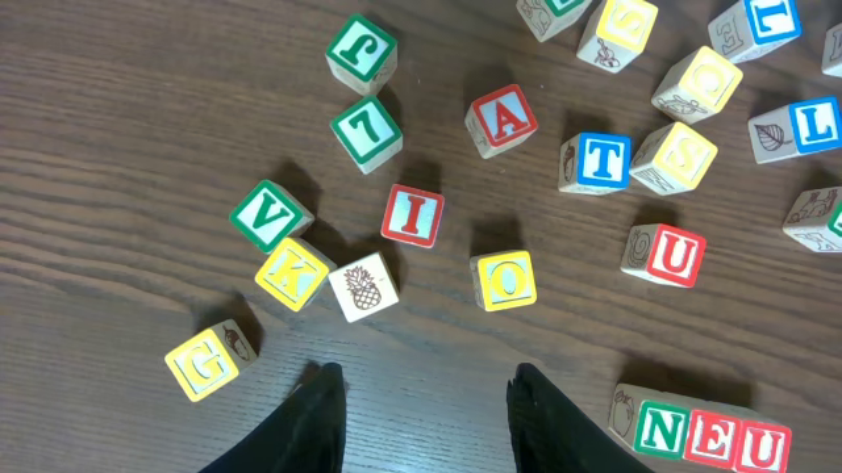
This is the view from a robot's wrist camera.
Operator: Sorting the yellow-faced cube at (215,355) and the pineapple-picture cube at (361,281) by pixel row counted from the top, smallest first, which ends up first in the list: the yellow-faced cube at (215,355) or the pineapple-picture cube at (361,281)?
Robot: The pineapple-picture cube.
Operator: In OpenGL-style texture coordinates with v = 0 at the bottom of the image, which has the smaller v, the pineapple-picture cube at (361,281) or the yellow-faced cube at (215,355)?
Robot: The yellow-faced cube.
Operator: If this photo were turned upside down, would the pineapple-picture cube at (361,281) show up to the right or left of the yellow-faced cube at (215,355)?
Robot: Left.
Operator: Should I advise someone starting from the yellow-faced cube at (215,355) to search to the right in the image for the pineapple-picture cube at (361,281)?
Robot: Yes.
